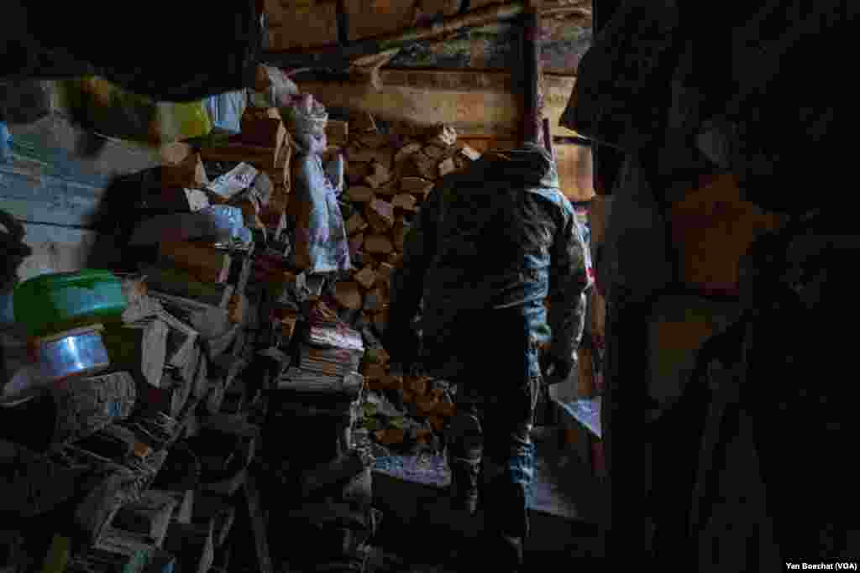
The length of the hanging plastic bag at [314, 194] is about seventy-seven centimetres.
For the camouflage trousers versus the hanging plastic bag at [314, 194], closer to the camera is the camouflage trousers.
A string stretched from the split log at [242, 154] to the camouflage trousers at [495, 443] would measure one hundred forty-two centimetres.
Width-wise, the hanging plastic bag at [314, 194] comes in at twenty centimetres.
